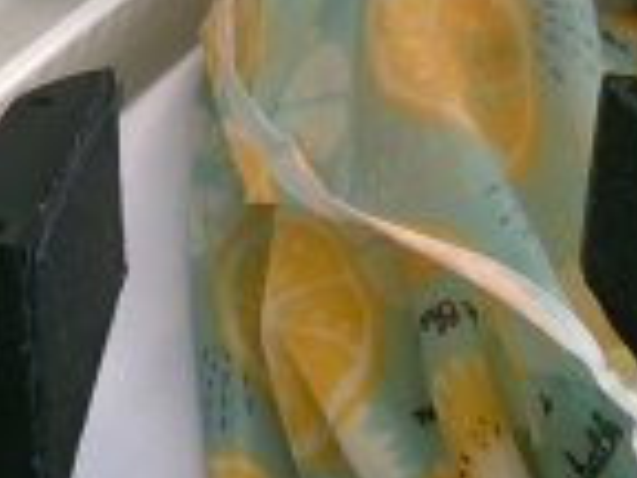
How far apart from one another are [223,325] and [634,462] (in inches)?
3.38

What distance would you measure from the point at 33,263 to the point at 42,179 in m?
0.011

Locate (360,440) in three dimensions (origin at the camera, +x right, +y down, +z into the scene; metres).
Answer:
(0.006, 0.032, 0.160)

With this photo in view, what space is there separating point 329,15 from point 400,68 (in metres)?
0.023

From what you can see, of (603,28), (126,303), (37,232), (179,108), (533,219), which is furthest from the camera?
(603,28)

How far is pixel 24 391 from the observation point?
2.92 inches

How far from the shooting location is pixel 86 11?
17.8 cm

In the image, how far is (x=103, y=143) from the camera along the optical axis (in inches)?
3.75

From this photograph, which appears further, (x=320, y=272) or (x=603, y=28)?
(x=603, y=28)

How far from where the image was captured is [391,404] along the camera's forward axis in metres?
0.164

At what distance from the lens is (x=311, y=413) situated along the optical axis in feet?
0.579

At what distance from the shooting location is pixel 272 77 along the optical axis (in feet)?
0.609

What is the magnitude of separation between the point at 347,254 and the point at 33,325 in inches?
4.20

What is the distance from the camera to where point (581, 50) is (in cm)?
16.8

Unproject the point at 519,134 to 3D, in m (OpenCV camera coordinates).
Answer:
(0.036, -0.019, 0.173)

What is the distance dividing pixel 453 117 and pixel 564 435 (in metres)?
0.053

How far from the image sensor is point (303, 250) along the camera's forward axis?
179 mm

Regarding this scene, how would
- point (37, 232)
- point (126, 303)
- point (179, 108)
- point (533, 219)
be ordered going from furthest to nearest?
1. point (179, 108)
2. point (126, 303)
3. point (533, 219)
4. point (37, 232)

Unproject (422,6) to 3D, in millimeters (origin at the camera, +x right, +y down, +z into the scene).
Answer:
(20, -44, 179)

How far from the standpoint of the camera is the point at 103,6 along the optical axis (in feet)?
0.594

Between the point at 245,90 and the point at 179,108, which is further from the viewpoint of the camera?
the point at 179,108

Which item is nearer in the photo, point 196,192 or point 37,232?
point 37,232
